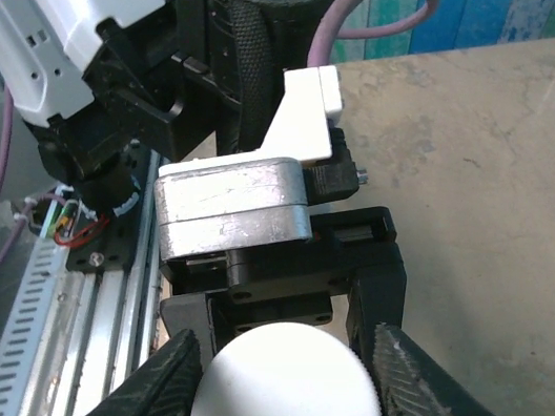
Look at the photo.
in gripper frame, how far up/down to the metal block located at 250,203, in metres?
Up by 0.024 m.
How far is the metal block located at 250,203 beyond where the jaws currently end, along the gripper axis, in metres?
0.026 m.
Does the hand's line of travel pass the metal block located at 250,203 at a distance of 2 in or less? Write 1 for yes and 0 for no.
1
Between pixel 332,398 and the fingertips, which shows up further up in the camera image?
The fingertips.
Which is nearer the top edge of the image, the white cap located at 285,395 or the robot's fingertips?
The robot's fingertips.
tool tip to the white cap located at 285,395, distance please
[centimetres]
1.4 cm.
